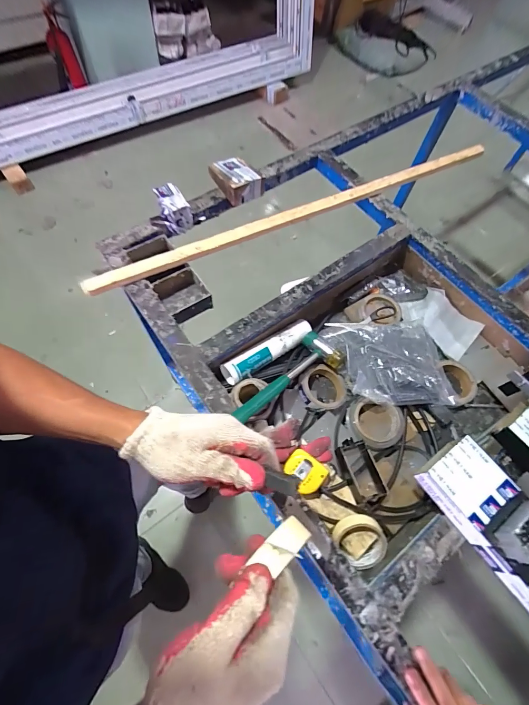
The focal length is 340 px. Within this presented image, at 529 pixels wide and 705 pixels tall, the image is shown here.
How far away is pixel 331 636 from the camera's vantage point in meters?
1.120

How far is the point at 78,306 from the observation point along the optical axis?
162.6cm

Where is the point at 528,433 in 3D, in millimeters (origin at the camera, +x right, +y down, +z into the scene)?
(434, 134, 562)

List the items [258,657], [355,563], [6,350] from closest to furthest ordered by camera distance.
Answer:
[258,657] → [6,350] → [355,563]

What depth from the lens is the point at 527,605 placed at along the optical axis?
19.27 inches

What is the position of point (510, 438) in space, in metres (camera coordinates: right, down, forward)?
(0.413, 0.145, 0.574)

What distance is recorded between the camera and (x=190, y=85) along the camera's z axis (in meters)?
2.156

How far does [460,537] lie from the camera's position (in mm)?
535

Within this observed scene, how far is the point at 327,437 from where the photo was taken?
66.2cm

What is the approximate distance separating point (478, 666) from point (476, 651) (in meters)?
0.051

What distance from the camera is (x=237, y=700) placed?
0.229m

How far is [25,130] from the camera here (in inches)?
74.04

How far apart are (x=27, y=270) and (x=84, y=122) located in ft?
3.136

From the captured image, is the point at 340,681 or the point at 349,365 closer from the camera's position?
the point at 349,365

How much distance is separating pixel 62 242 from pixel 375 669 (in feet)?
7.186

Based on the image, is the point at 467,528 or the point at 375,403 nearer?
the point at 467,528

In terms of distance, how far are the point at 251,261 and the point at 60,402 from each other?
1.597 m

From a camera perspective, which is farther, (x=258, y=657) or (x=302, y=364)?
(x=302, y=364)

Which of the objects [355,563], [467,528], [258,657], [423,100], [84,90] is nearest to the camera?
[258,657]

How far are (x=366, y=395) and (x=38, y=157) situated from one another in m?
2.242

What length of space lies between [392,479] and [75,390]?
0.564 m

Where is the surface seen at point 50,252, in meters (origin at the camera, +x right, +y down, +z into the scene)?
(-1.126, -0.528, 1.795)

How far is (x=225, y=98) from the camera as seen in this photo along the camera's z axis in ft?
7.358
